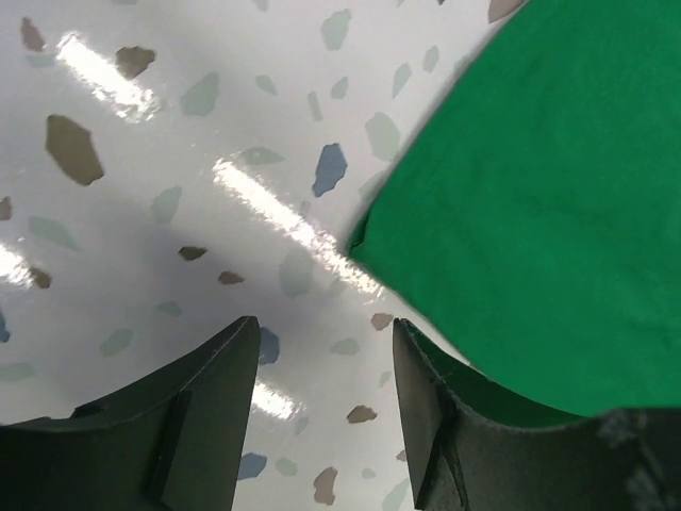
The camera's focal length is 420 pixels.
- Estimate the true distance between pixel (574, 218) and pixel (431, 300).
- about 10.3 cm
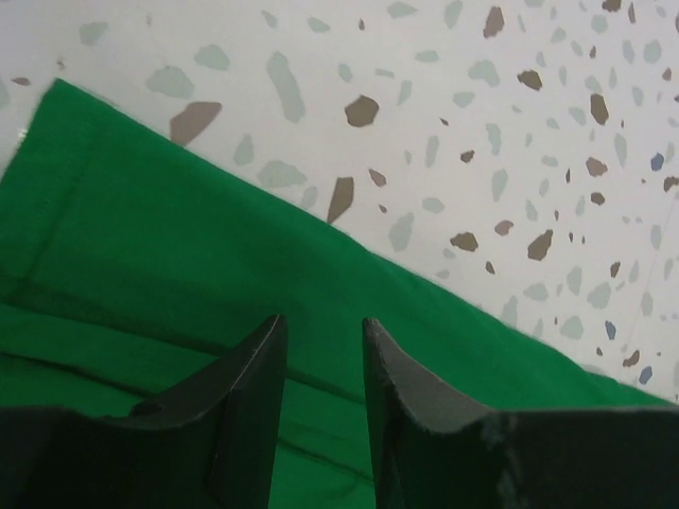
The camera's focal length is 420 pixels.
- Estimate the true distance between pixel (40, 161) and pixel (346, 478).
- about 19.3 cm
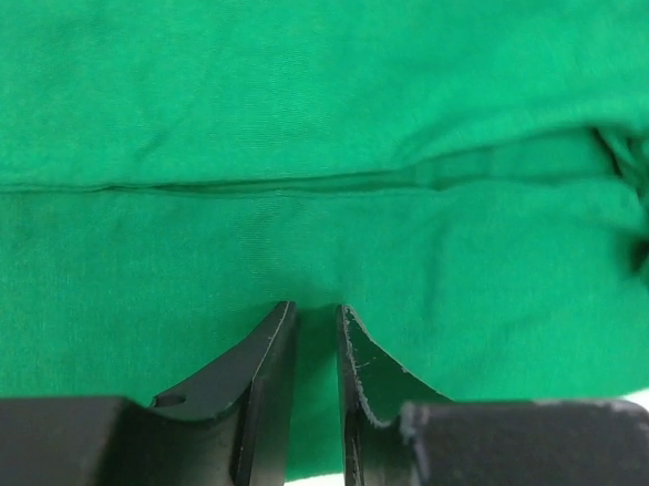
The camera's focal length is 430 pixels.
- Estimate the true distance between pixel (93, 311) and pixel (65, 202).
- about 3.4 cm
